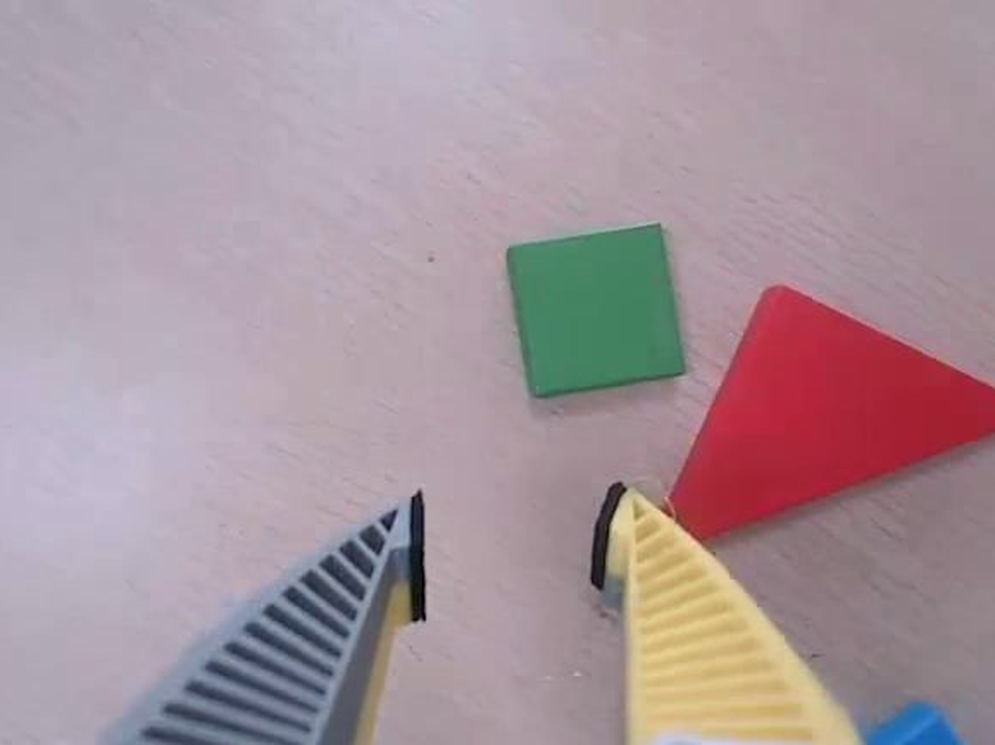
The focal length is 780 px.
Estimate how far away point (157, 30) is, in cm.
18.4
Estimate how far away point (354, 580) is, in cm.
10.7
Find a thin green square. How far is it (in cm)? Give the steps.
Position in the image: (597, 311)
Opposite edges: (518, 322), (676, 298)
Apparent span = √((676 − 518)² + (322 − 298)²) = 160 px
Actual span ≈ 3.7 cm
Distance = focal length × actual span ÷ apparent span = 780 × 3.7 ÷ 160 = 18.0 cm
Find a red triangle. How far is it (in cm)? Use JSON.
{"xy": [826, 423], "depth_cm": 18.5}
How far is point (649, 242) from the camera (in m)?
0.180
